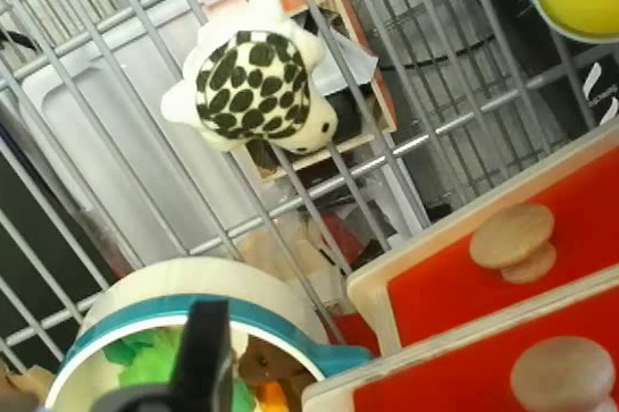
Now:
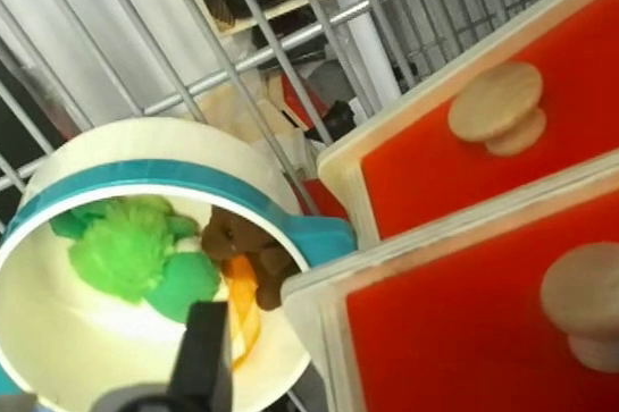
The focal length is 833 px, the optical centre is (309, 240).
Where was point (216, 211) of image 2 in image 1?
[251, 340]
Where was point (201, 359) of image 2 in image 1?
on the gripper
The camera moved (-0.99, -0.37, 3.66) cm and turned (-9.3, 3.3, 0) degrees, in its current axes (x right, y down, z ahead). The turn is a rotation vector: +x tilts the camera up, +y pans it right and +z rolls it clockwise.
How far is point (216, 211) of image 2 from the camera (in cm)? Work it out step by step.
In image 1: (251, 340)
Lens distortion: small
Without the rotation = (251, 340) rotated by (9.3, -3.3, 0) degrees = (203, 204)
Shift in x = 203 - 216 = -13 px
Pixels from centre = 203 - 309 = -106 px
Depth = (focal length * move right - pixels from centre * move ahead) / shift = (833 * (-0.99) - (-106) * 3.66) / (-13) = (-824.67 - (-387.96)) / (-13) = -436.71 / (-13) = 33.6 cm
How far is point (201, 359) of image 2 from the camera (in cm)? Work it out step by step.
In image 1: it moves with the camera, so can't triangulate
Estimated depth ≈ 13.1 cm
